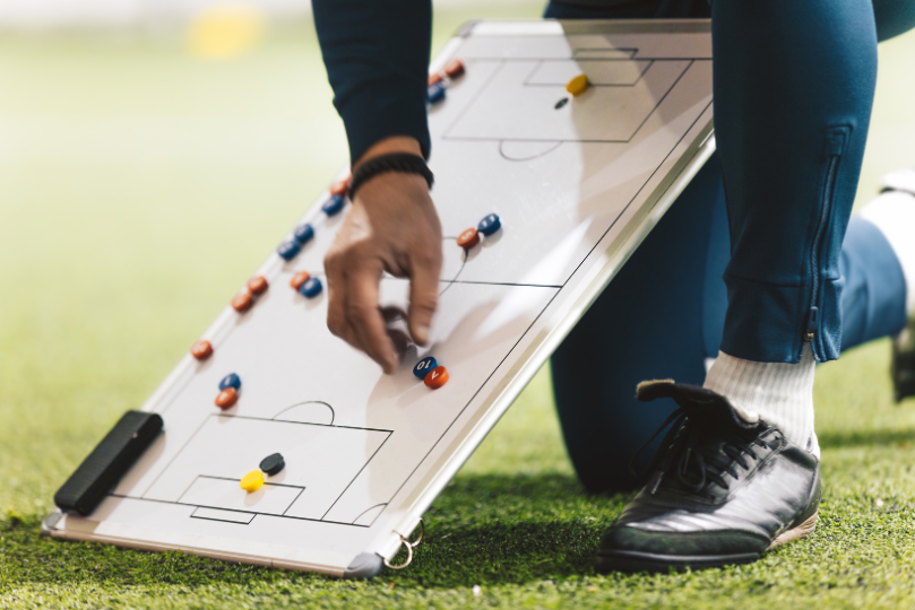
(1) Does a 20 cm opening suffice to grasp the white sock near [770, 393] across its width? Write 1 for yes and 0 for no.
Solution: 1
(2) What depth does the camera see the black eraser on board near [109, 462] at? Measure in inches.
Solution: 45.9 in
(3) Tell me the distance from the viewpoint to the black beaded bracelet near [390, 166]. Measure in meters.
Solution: 1.048 m
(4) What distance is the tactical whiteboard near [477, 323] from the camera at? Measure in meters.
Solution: 1.098 m
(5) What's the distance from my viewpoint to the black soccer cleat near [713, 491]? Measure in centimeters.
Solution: 98.3 cm
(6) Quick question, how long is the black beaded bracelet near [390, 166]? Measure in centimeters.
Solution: 6.2 cm
